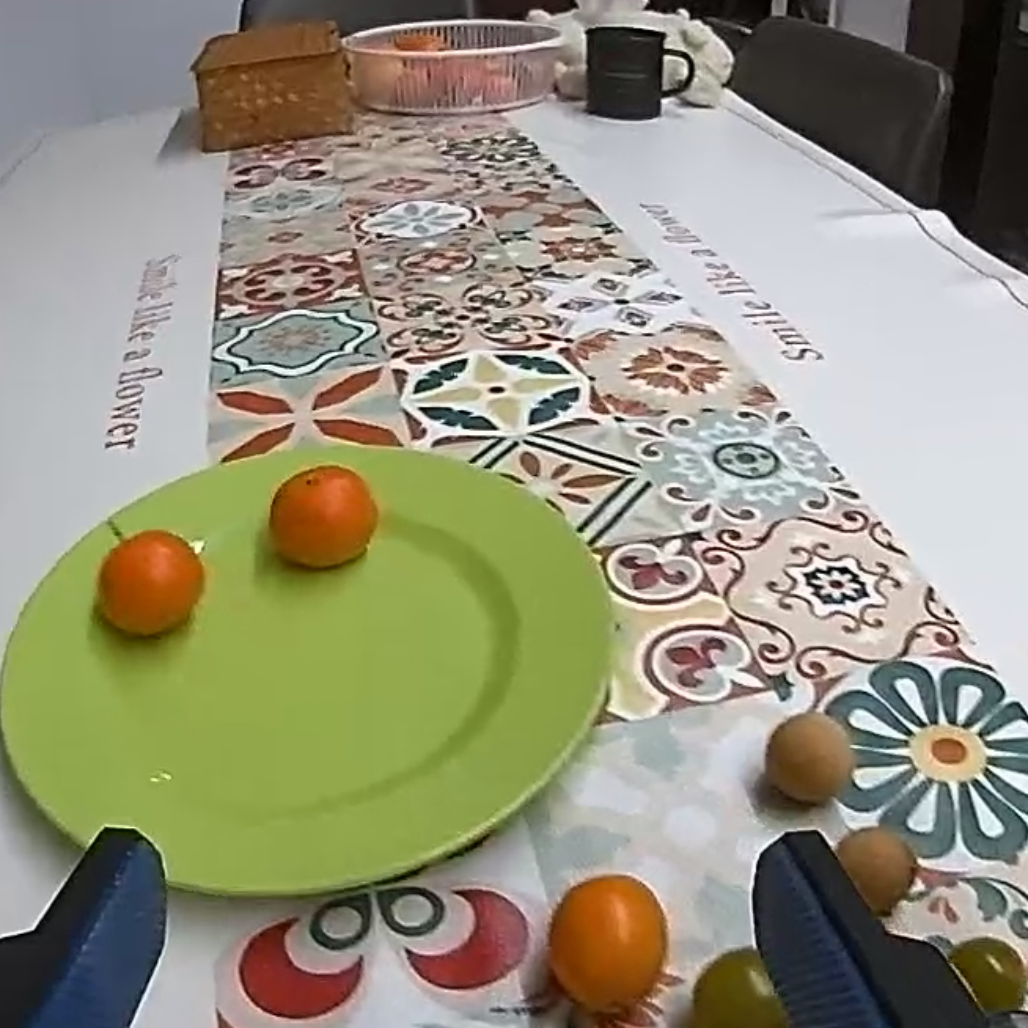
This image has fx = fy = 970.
How wide does the green plate at x=343, y=726 measure? Measure in centimeters. Tell me briefly. Something like 21.5 centimetres.
How far away does the orange at x=605, y=932 sit from the point where this was shot? Measure in centimeters. Tell me briefly. About 23.3 centimetres from the camera.
How far away from the viewer does the green plate at x=343, y=726 sit? Measure in centimeters. Tell me briefly. Looks like 31.9 centimetres.
